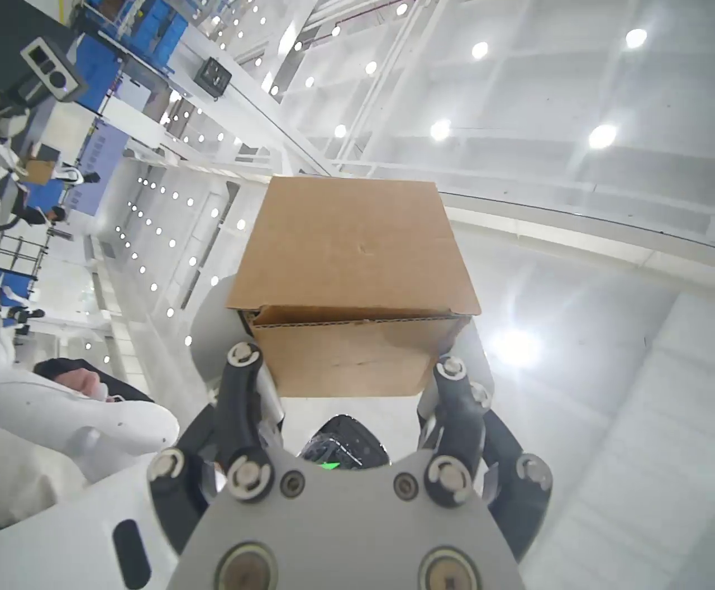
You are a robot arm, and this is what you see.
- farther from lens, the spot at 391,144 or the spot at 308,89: the spot at 308,89
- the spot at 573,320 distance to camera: 4.1 m
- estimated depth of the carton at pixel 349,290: 0.1 m
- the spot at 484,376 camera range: 0.1 m
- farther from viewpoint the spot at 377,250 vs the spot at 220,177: the spot at 220,177
